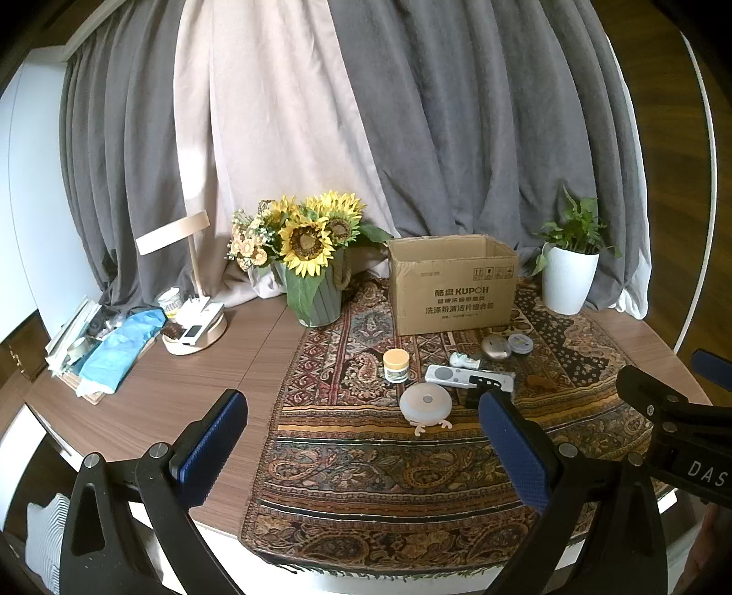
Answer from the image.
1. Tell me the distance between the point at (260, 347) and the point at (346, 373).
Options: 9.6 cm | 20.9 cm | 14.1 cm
20.9 cm
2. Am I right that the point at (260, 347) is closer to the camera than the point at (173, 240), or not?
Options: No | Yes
No
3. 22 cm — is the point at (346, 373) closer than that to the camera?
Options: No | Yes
No
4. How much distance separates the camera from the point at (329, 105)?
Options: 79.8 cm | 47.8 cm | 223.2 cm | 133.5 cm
47.8 cm
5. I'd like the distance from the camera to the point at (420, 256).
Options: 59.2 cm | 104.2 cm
59.2 cm
